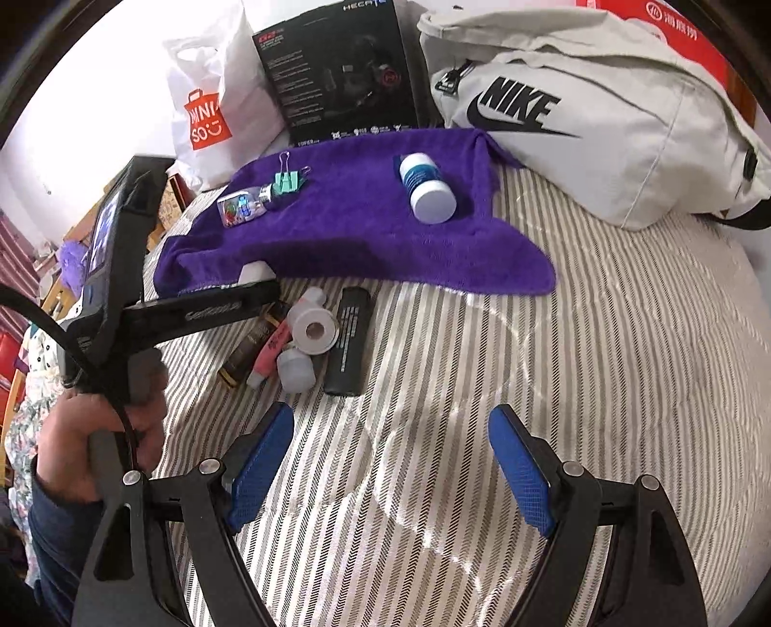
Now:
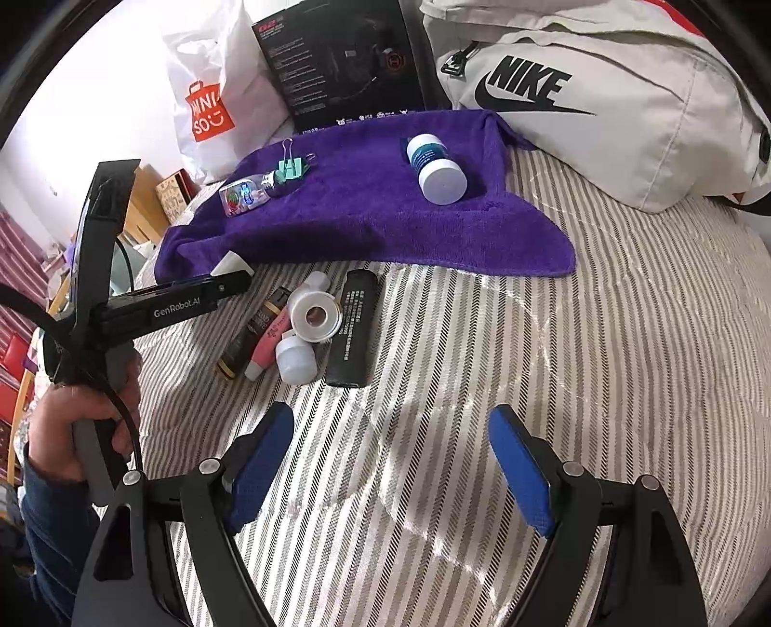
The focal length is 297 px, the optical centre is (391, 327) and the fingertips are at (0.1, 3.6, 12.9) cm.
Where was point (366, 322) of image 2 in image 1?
[360, 335]
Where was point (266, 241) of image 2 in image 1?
[264, 256]
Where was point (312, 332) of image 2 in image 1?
[311, 345]
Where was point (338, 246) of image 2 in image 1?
[333, 263]
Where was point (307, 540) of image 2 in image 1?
[308, 536]
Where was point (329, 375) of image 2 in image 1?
[327, 385]
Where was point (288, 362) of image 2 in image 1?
[289, 372]
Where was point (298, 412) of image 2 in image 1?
[298, 418]
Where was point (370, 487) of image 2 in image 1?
[365, 486]
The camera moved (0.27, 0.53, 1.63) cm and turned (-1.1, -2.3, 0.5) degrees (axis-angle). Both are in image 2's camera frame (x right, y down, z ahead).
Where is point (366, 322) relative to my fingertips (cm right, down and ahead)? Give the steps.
Same point in image 1: (360, 335)
Lens distortion: small
With the camera's turn undone = (360, 335) rotated by (1.1, 2.3, -0.5) degrees = (372, 329)
Shift in y = 329 − 322 = 7 px, too small to triangulate
Depth by eye ≈ 17.7 cm
Right of the camera = (x − centre x) × depth / focal length = (366 − 391) × 17.7 / 297 = -1.5 cm
Down from the camera = (y − centre y) × depth / focal length = (322 − 327) × 17.7 / 297 = -0.3 cm
Offset = (right, down, depth) − fingertips = (-1.5, -0.3, 17.7) − (0.1, 3.6, 12.9) = (-1.6, -3.9, 4.8) cm
Between the fingers? no
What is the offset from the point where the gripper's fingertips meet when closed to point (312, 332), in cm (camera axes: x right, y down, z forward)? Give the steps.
Same point in image 1: (311, 345)
Lens distortion: small
With the camera's turn undone = (311, 345) rotated by (1.1, 2.3, -0.5) degrees = (324, 340)
Shift in x = 324 − 312 = 12 px
Pixels from centre = 324 − 391 = -67 px
Depth = (focal length × move right − pixels from centre × move ahead) / shift = (297 × 0.27 − (-67) × 1.63) / 12 = (80.19 − (-109.21)) / 12 = 189.4 / 12 = 15.8 cm
Right of the camera = (x − centre x) × depth / focal length = (312 − 391) × 15.8 / 297 = -4.2 cm
Down from the camera = (y − centre y) × depth / focal length = (332 − 327) × 15.8 / 297 = 0.3 cm
Offset = (right, down, depth) − fingertips = (-4.2, 0.3, 15.8) − (0.1, 3.6, 12.9) = (-4.3, -3.3, 2.9) cm
Between the fingers? no
